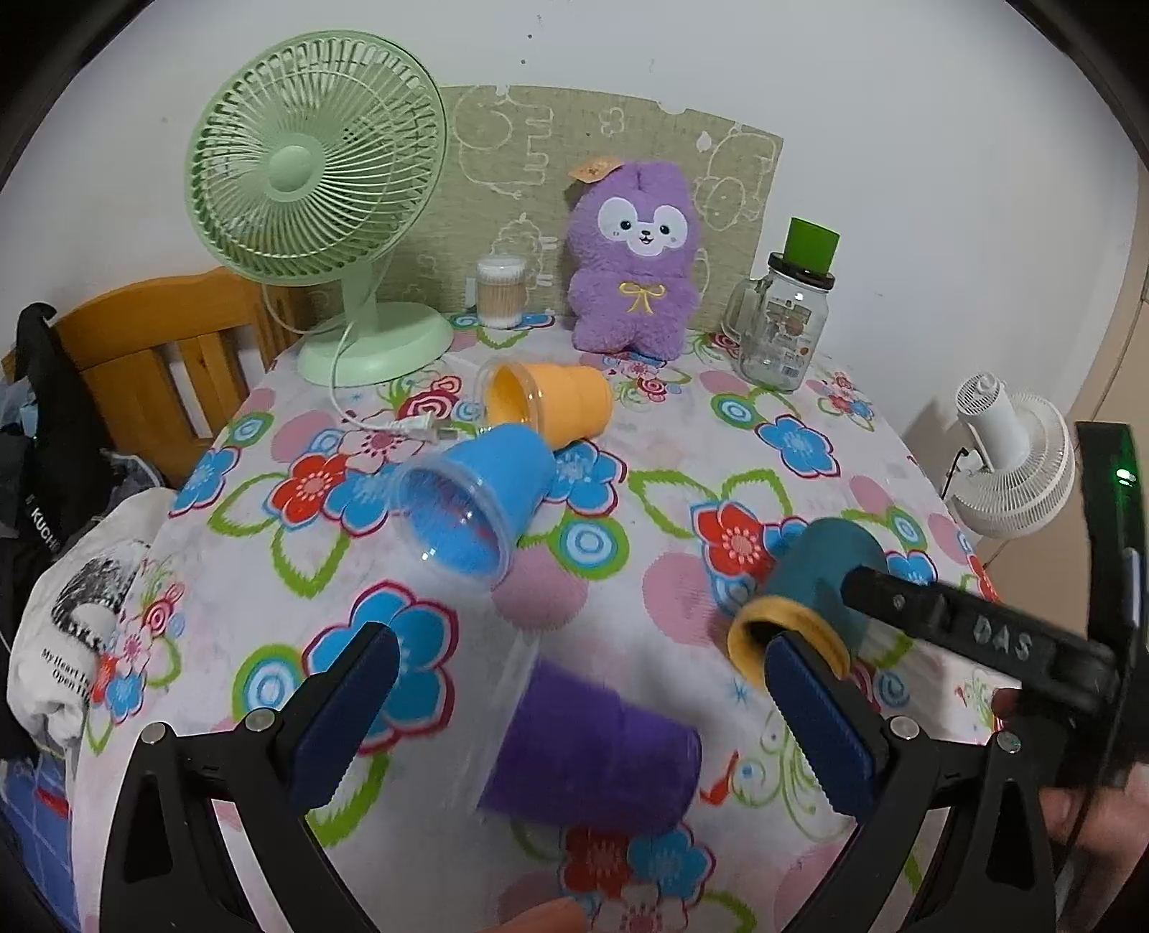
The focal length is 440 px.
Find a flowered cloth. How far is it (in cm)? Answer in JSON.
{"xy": [664, 519], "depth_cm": 28.8}
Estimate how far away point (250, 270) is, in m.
0.247
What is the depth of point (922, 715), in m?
0.190
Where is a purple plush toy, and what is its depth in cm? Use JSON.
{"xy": [632, 235], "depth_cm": 37.3}
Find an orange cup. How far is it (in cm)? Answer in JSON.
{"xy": [568, 402], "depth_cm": 28.1}
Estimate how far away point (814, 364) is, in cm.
51.8
